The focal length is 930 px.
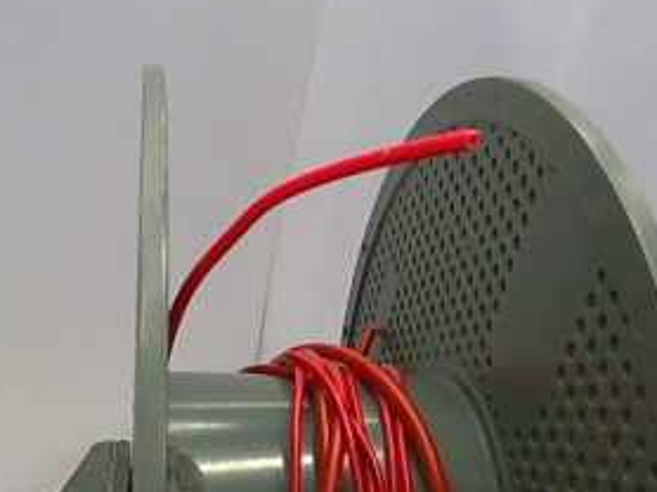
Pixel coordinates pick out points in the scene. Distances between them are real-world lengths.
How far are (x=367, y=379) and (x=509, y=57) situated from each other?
695 mm

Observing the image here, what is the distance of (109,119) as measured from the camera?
78.8 centimetres

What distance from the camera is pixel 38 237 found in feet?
2.547

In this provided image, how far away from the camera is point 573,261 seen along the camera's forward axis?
146mm

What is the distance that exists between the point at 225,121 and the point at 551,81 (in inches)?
11.45

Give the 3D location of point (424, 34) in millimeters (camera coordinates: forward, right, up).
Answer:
(873, 80, 184)

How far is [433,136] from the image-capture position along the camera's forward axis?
199 mm

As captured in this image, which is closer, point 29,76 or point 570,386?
point 570,386

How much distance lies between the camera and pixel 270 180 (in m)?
0.998

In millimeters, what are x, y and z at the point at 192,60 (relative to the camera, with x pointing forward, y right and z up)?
(837, -122, 164)

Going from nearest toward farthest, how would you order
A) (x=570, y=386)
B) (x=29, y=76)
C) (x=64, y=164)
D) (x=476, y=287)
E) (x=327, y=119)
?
1. (x=570, y=386)
2. (x=476, y=287)
3. (x=29, y=76)
4. (x=64, y=164)
5. (x=327, y=119)

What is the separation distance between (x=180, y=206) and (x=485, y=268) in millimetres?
752

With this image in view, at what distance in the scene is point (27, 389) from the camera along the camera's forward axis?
32.94 inches

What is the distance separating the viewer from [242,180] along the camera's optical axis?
0.962 meters

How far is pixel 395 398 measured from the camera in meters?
0.163

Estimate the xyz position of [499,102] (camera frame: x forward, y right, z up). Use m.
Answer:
(0.175, 0.029, 0.025)

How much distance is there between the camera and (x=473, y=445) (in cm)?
16.3

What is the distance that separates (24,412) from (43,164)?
253 millimetres

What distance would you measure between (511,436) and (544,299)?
23 millimetres

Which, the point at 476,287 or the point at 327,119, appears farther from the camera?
the point at 327,119

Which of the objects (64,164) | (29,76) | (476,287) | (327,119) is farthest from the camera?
(327,119)

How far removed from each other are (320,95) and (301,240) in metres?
0.160
